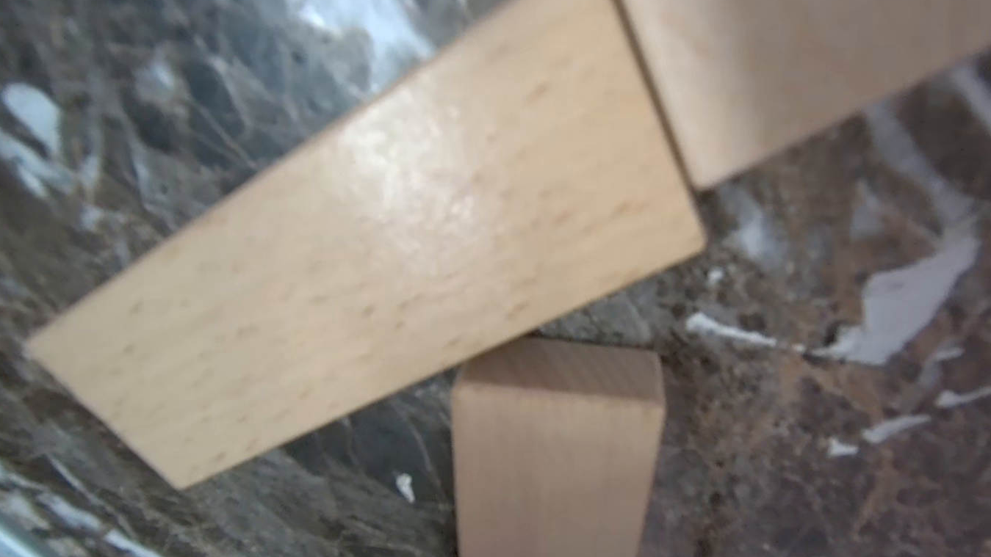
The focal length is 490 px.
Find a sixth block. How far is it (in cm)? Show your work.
Pixel: (550, 546)
Edge pixels: (456, 530), (637, 552)
Size in pixels = √((637 − 456)² + (552 − 530)²) = 182 px
Real size ≈ 2.9 cm
Distance = focal length × real size ÷ size in pixels = 490 × 2.9 ÷ 182 = 7.8 cm
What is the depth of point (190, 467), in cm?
7.7
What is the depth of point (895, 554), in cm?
9.4
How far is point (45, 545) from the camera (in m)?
0.115
